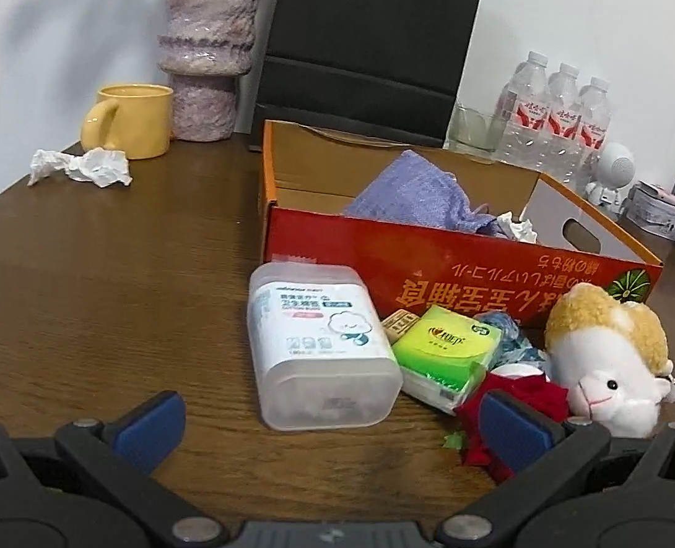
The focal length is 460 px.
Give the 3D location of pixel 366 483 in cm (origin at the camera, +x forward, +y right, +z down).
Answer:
(19.3, 1.3, 9.4)

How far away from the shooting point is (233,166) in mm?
526

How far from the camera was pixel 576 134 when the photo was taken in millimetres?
667

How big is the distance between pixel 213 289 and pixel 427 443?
0.170 m

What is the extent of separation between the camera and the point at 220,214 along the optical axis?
40.4cm

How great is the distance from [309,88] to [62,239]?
37.1cm

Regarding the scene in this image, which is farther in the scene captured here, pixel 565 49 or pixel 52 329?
pixel 565 49

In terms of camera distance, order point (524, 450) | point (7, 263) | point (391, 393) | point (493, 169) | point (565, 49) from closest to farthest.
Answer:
point (524, 450)
point (391, 393)
point (7, 263)
point (493, 169)
point (565, 49)

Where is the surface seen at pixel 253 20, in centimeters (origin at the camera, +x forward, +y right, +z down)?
(55.1, -11.2, -34.4)

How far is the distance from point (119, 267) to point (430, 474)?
0.798 feet

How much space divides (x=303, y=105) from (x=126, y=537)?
58.1 centimetres

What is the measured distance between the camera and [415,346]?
0.252 m

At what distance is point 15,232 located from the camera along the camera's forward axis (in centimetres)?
31.3

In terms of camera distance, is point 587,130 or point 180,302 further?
point 587,130

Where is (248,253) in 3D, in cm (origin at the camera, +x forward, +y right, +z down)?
(35.4, -6.9, -1.6)

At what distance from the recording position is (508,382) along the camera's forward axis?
0.695 feet

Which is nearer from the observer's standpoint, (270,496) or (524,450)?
(524,450)

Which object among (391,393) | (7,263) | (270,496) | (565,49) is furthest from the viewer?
(565,49)

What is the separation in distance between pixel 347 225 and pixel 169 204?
0.717 ft

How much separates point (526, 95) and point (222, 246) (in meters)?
0.544

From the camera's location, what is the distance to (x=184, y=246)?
34.5cm

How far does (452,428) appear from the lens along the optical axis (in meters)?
0.232

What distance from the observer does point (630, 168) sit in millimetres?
676
